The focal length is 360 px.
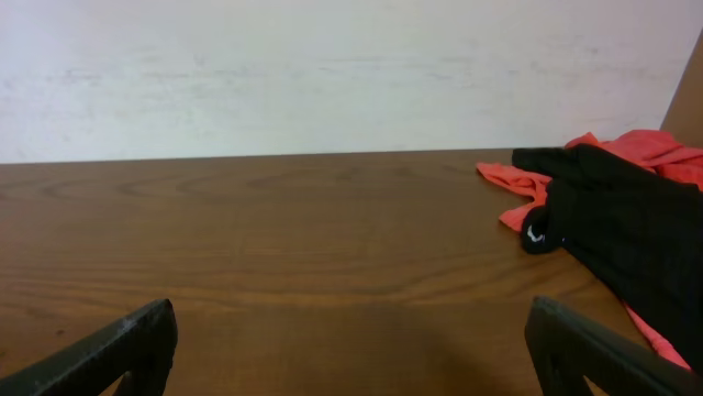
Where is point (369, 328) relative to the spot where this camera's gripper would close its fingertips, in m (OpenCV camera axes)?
(0.018, 0.075, 0.202)

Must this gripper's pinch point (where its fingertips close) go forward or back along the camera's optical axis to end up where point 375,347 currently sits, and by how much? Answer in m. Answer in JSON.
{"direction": "forward", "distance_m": 0.186}

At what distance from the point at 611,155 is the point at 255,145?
1.745ft

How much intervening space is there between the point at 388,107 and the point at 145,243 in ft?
1.278

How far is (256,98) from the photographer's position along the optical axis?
558 mm

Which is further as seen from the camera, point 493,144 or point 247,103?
point 493,144

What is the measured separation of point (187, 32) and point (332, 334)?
1.525 feet

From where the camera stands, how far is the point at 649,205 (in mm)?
379

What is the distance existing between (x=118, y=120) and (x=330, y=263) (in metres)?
0.452

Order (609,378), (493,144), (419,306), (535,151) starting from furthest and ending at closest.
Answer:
(493,144) → (535,151) → (419,306) → (609,378)

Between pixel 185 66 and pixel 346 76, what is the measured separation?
0.797 feet

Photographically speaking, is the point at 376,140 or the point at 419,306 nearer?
the point at 419,306

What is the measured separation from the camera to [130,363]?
0.077 metres

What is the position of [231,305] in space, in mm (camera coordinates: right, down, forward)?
(-106, 98, 321)

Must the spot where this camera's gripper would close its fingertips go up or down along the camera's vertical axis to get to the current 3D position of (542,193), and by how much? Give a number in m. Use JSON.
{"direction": "up", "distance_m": 0.039}

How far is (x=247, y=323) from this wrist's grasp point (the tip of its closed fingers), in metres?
0.236

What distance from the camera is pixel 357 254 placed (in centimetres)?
37.9

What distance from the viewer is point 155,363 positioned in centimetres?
8.6

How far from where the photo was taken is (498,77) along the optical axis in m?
0.547

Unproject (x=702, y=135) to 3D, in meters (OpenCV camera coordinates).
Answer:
(0.538, -0.092, 0.538)

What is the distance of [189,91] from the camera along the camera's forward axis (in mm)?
551

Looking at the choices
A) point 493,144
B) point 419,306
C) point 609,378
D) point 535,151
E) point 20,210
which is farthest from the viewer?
point 493,144

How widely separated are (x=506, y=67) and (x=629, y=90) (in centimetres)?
20.8

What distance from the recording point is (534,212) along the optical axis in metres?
0.405

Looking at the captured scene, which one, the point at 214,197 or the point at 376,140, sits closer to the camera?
the point at 214,197

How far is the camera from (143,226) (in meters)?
0.431

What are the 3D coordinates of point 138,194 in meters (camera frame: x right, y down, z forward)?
(-0.295, -0.003, 0.499)
